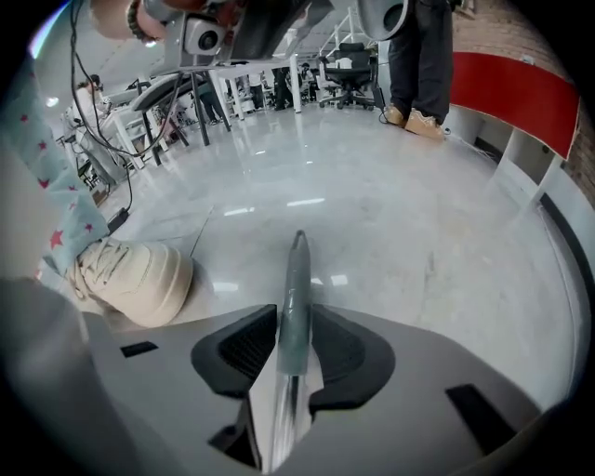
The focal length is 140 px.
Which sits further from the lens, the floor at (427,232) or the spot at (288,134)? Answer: the spot at (288,134)
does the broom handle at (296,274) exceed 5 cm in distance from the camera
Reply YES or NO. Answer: YES
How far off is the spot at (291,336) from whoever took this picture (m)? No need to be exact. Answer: 0.09 m
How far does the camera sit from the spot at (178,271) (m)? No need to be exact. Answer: 0.12 m
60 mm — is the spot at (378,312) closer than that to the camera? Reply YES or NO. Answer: NO
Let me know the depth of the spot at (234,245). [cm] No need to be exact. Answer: 16 cm
